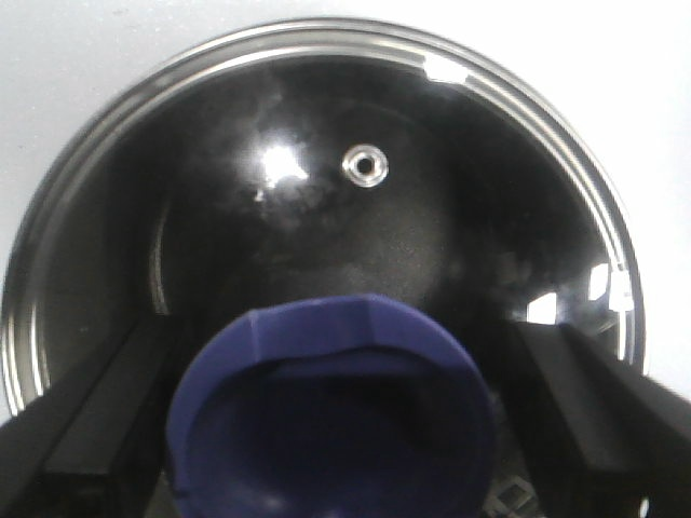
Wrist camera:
[INFO] range to the point at <224, 255> (m): 0.221
[INFO] direct distance the point at <312, 116>–the point at <648, 196> (m): 0.150
[INFO] measured distance the point at <19, 330> to the point at <675, 81> (m): 0.256
